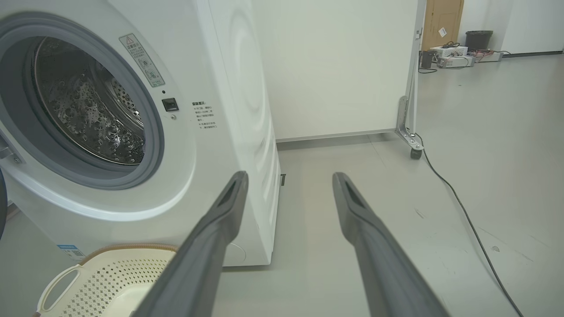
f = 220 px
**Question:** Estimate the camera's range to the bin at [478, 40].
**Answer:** 207.5 centimeters

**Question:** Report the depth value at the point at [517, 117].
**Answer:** 112.4 centimeters

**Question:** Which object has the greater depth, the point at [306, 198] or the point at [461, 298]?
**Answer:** the point at [306, 198]

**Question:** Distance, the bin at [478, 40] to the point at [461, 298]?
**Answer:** 274.0 centimeters

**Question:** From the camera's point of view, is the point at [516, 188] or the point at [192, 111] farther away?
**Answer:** the point at [516, 188]

